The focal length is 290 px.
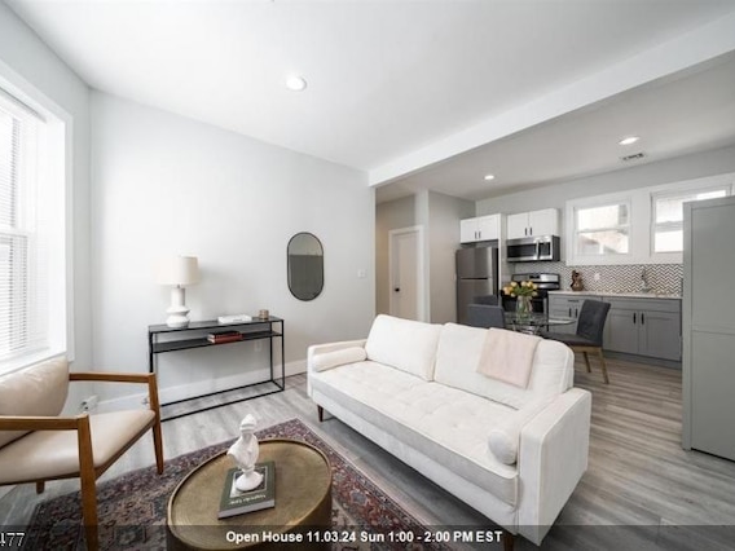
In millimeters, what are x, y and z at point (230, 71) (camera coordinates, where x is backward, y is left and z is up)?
(-2221, 1039, 1554)

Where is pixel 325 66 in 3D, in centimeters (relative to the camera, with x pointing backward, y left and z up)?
(-215, 31, 154)

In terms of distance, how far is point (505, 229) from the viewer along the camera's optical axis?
526cm

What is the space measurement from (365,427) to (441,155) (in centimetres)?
290

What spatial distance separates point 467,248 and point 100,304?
17.0 feet

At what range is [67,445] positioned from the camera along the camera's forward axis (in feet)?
4.39

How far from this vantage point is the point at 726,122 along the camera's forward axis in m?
2.91

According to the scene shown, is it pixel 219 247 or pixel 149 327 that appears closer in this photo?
pixel 149 327

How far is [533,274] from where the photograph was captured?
16.8ft

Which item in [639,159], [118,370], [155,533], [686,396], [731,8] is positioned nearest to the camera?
[155,533]

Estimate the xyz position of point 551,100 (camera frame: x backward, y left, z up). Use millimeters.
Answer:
(-2442, -1548, 1471)

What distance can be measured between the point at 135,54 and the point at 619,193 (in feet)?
19.0

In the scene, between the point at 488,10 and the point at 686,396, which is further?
the point at 686,396

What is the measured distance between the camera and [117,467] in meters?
1.84

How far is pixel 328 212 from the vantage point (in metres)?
3.93

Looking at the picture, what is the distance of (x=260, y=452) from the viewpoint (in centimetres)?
137

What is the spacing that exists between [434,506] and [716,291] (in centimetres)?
227

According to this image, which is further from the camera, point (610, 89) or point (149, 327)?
point (149, 327)

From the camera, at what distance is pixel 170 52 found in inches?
80.0

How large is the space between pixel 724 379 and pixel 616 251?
9.95 ft

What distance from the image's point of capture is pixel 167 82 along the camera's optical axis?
92.8 inches

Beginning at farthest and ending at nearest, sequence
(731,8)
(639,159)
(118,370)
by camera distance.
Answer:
(639,159) > (118,370) > (731,8)

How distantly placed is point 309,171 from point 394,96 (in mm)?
1584
